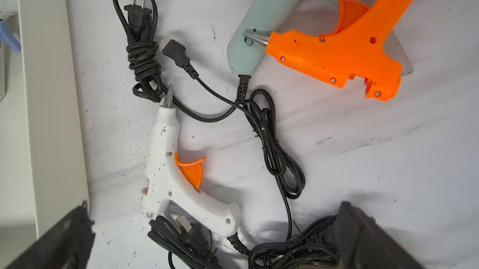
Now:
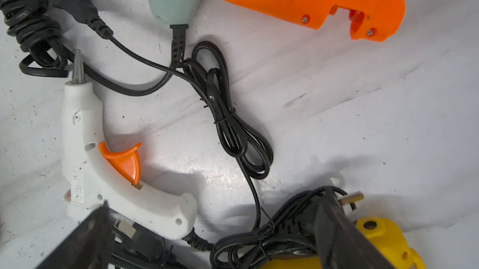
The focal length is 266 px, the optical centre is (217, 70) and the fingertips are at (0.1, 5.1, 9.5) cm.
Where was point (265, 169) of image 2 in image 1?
[298, 191]
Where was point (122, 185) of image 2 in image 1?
[187, 187]
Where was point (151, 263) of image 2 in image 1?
[199, 257]
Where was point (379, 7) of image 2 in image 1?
[382, 77]
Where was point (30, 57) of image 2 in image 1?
[139, 85]
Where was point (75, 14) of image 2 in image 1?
[176, 60]
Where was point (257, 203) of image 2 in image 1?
[289, 218]
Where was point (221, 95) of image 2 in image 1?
[269, 128]
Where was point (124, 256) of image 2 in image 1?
[181, 246]
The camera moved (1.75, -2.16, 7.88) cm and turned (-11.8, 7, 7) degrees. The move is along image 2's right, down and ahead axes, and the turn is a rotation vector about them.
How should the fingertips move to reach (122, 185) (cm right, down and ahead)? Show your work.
In image 1: (187, 187)
Lens distortion: small
Corrected for the turn = (187, 187) rotated by (11.8, -7, -7) degrees = (167, 132)
Shift in y = 132 − 185 = -53 px
Pixels from centre = 132 − 70 = 62 px
Depth = (focal length × move down − pixels from centre × move ahead) ÷ shift = (266 × (-2.16) − 62 × 7.88) ÷ (-53) = (-574.56 − 488.56) ÷ (-53) = -1063.12 ÷ (-53) = 20.1 cm
Right of the camera ≈ -7.1 cm
Down from the camera ≈ 8.1 cm
Offset = (right, down, depth) − fingertips = (-7.1, 8.1, 20.1) − (0.1, 5.1, 9.5) = (-7.2, 3.0, 10.6) cm
Is that point where the fingertips would close? no
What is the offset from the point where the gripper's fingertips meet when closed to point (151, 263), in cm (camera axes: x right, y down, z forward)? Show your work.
In image 1: (199, 257)
Lens distortion: small
Corrected for the turn = (199, 257) rotated by (11.8, -7, -7) degrees = (187, 189)
Shift in y = 189 − 263 = -74 px
Pixels from centre = 189 − 70 = 119 px
Depth = (focal length × move down − pixels from centre × move ahead) ÷ shift = (266 × (-2.16) − 119 × 7.88) ÷ (-74) = (-574.56 − 937.72) ÷ (-74) = -1512.28 ÷ (-74) = 20.4 cm
Right of the camera ≈ -5.0 cm
Down from the camera ≈ 13.8 cm
Offset = (right, down, depth) − fingertips = (-5.0, 13.8, 20.4) − (0.1, 5.1, 9.5) = (-5.1, 8.7, 10.9) cm
Is that point where the fingertips would close? no
